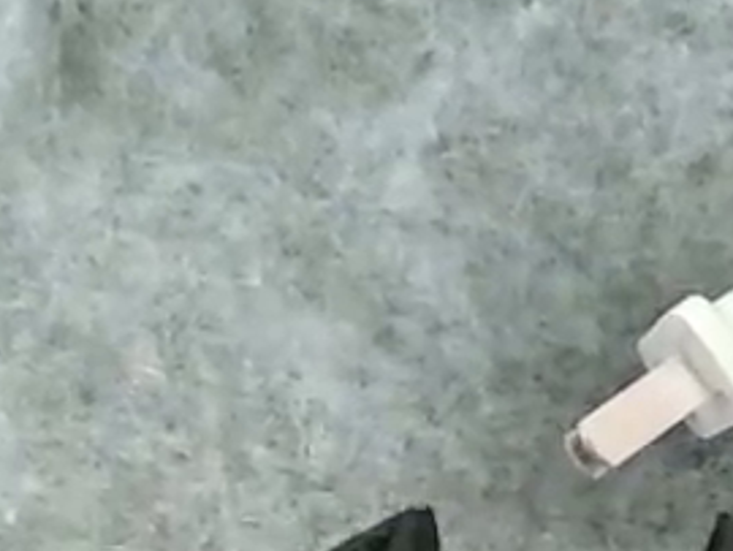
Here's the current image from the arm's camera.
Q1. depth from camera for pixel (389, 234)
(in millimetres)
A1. Roughly 152 millimetres from the viewpoint.

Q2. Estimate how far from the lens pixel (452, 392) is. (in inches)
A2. Maybe 6.0 inches.

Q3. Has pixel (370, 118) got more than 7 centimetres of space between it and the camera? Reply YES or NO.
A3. YES

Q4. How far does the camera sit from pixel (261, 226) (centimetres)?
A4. The depth is 15.2 centimetres.

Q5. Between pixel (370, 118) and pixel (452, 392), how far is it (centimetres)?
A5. Straight line: 3.5 centimetres.

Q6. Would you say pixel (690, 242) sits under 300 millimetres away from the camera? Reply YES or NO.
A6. YES

